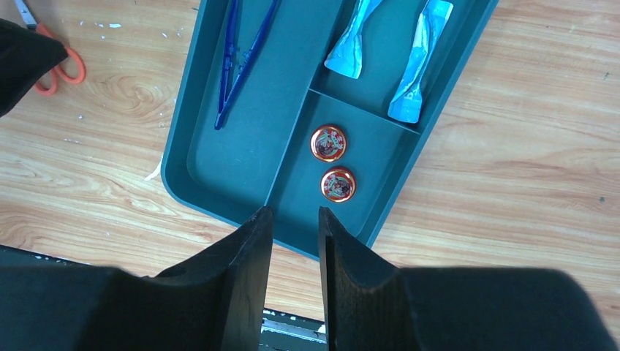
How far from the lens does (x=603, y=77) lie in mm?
191

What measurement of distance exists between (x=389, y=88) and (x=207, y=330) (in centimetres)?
18.9

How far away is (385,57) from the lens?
20.4 cm

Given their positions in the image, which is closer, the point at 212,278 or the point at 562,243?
the point at 212,278

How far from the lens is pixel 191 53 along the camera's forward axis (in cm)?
19.3

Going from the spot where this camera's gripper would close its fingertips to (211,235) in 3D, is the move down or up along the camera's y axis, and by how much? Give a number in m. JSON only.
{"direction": "down", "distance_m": 0.032}

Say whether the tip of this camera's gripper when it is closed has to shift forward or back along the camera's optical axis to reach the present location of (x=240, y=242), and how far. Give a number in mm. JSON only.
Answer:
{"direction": "back", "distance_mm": 50}

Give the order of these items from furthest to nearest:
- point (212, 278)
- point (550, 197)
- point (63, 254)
point (63, 254), point (550, 197), point (212, 278)

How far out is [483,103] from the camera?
8.05 inches

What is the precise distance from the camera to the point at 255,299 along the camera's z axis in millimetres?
103

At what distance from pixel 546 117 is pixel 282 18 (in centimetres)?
18.3

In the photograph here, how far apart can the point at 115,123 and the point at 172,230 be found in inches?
3.85

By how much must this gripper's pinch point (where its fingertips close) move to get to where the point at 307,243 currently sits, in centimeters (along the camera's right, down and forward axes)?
(0.6, 3.2, 8.3)

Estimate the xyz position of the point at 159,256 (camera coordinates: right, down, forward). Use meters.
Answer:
(-0.130, 0.073, 0.276)

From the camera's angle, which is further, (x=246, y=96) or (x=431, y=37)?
(x=246, y=96)

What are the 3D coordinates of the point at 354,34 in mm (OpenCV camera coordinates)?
(29, -84, 189)

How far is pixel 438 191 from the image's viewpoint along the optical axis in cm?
22.5

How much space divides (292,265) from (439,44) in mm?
195

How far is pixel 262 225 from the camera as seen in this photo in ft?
0.39

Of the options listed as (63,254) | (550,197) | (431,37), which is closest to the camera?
(431,37)

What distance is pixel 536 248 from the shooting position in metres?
0.23

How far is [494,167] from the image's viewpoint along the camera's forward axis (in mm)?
215

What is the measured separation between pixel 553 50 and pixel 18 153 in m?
0.41

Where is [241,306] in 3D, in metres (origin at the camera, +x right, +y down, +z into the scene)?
(-0.017, 0.035, 0.082)

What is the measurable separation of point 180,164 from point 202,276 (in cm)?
18.3

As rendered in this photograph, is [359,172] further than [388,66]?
Yes

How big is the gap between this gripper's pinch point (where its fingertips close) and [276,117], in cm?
9.8
